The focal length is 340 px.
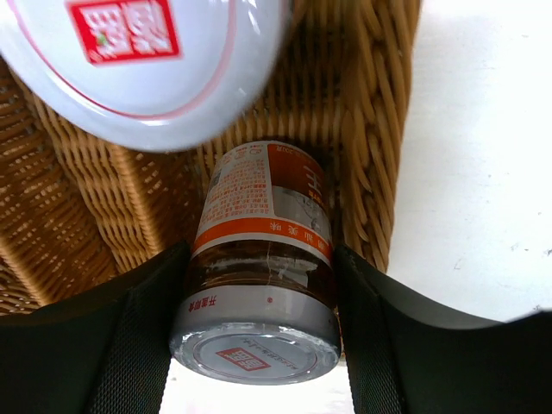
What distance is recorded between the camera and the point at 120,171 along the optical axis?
0.440 feet

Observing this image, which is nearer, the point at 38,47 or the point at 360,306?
the point at 38,47

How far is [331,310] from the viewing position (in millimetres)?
111

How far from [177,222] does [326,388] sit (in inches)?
9.68

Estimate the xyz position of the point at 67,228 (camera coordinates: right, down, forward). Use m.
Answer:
(-0.131, 0.010, 0.210)

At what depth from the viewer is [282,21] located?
2.42 inches

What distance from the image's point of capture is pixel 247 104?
7.0 cm

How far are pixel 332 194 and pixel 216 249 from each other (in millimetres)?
93

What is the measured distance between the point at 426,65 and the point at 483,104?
0.035m

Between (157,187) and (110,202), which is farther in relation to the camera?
(110,202)

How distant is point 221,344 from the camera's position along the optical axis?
0.337 feet

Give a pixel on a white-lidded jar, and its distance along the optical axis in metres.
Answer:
[263,216], 0.121 metres

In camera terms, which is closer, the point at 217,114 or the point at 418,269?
the point at 217,114

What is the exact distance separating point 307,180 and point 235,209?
0.036 m

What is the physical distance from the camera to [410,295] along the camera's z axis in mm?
89

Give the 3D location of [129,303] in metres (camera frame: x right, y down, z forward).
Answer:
(-0.038, 0.024, 0.088)

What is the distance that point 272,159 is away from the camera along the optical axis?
0.145 metres

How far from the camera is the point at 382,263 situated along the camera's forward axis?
0.477 ft
